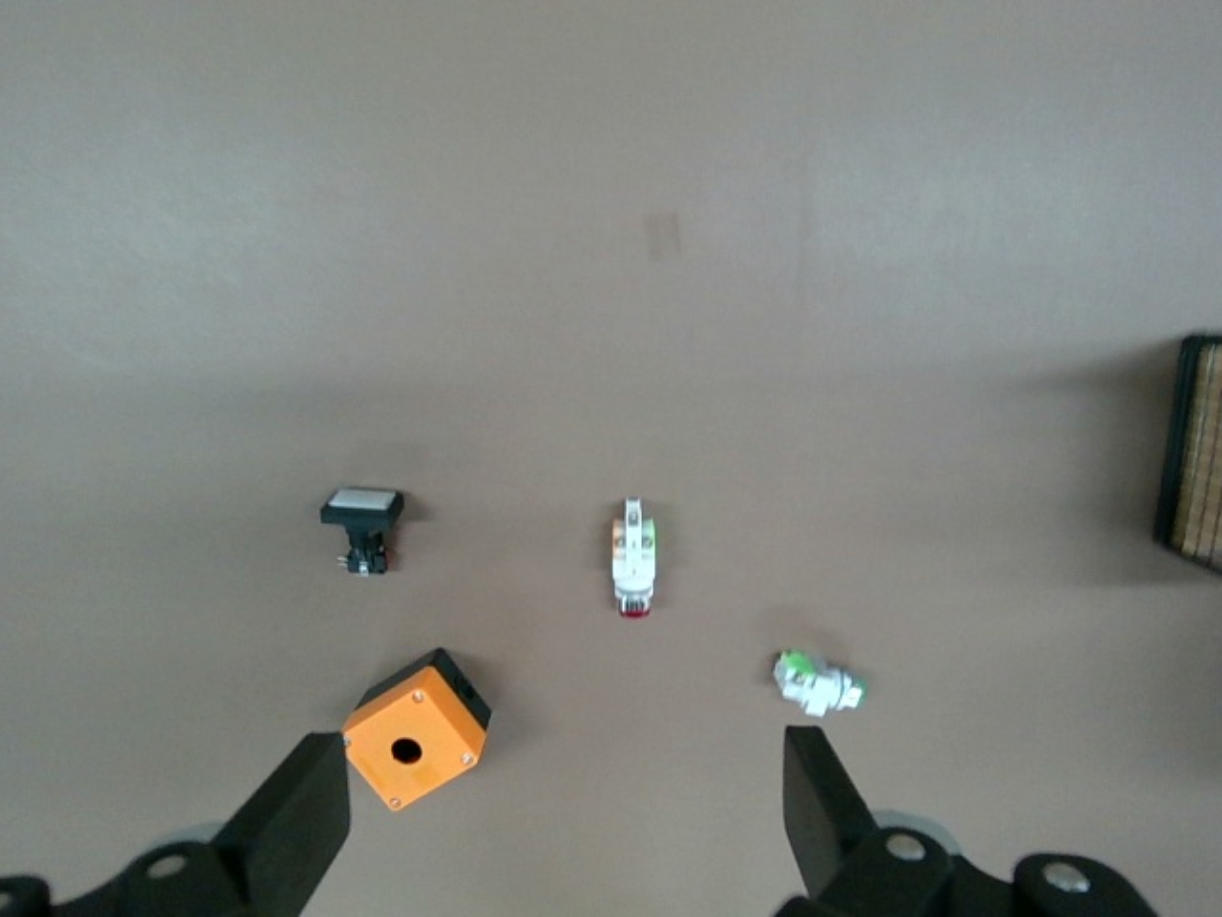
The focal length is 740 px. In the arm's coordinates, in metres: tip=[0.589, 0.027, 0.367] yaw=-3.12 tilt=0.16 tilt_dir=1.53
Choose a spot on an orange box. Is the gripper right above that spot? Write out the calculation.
Orange box: at (417, 726)
Going straight down, the gripper lands at: (607, 426)
Offset right in the image ≈ -0.135 m
Offset up in the image ≈ -0.199 m
Image right, in the arm's axes = (cos(yaw), sin(yaw)) = (cos(-3.12), sin(-3.12)) = (-1.000, -0.022)
Image up, in the arm's axes = (-sin(yaw), cos(yaw)) = (0.022, -1.000)
Move = offset right × image right + offset up × image up = -0.135 × (-1.000, -0.022) + (-0.199) × (0.022, -1.000) = (0.131, 0.202) m
Target = tip + move = (0.589, 0.027) + (0.131, 0.202) = (0.720, 0.229) m
Distance to move = √(0.131² + 0.202²) = 0.241 m
Lined up (within 0.02 m)? 0.241 ≥ 0.02, so no
